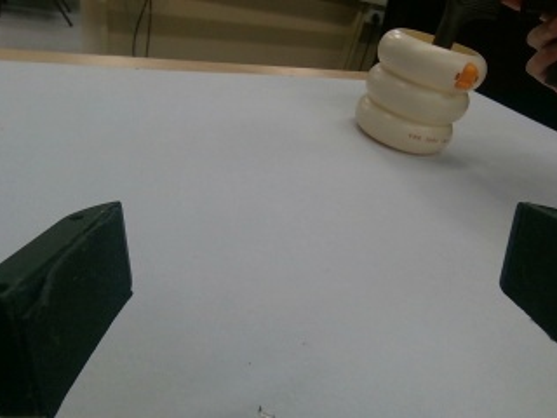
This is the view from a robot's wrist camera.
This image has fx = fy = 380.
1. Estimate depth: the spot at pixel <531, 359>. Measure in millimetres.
Somewhere near 197 millimetres.
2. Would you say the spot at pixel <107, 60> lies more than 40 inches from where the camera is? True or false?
false
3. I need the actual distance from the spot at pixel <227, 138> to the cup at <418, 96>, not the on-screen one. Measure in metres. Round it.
About 0.18 metres apart.
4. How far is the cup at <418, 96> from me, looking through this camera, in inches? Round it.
14 inches, roughly.
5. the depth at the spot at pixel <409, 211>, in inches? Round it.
Close to 11 inches.
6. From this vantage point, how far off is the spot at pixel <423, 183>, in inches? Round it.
Depth: 13 inches.
